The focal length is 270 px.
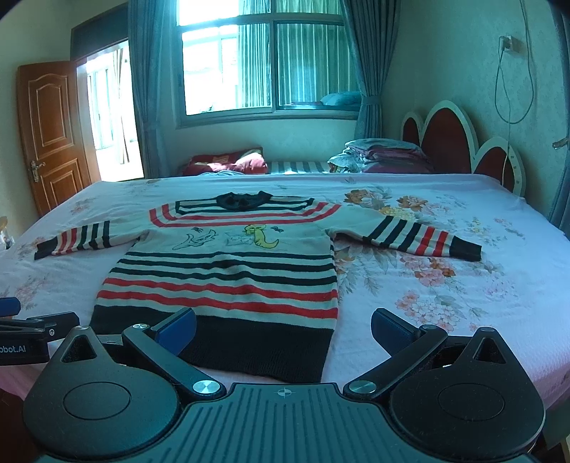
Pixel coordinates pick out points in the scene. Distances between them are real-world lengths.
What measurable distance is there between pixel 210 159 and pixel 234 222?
1.641 metres

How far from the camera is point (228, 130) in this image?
2.129 m

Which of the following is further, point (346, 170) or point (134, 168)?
point (134, 168)

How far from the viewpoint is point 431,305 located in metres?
0.379

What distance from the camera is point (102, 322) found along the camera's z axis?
1.118ft

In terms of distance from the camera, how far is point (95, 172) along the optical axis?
2.357 meters

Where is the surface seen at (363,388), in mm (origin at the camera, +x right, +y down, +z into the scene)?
(19, 35, 56)

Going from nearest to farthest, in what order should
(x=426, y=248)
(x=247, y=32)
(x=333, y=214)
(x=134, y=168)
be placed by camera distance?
(x=426, y=248)
(x=333, y=214)
(x=247, y=32)
(x=134, y=168)

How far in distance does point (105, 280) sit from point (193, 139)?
205.5cm

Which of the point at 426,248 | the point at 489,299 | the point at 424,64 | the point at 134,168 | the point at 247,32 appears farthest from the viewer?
the point at 134,168

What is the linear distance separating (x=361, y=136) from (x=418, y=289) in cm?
199.8

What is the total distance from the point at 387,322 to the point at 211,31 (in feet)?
8.637

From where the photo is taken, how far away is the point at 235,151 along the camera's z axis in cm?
215.1

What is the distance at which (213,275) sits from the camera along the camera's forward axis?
1.498 feet

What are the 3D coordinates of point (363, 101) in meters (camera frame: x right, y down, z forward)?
(0.659, -1.226, 1.948)

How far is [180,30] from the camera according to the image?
1.668 metres

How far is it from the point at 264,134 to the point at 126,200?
163.8 cm

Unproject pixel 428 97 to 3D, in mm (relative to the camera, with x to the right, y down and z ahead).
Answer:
(1130, -1175, 1646)

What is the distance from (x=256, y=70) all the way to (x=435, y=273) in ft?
7.491

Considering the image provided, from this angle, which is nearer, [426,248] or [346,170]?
[426,248]

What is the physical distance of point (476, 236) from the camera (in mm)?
548

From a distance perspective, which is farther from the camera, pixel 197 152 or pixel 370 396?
pixel 197 152

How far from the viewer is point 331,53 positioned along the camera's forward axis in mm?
1891
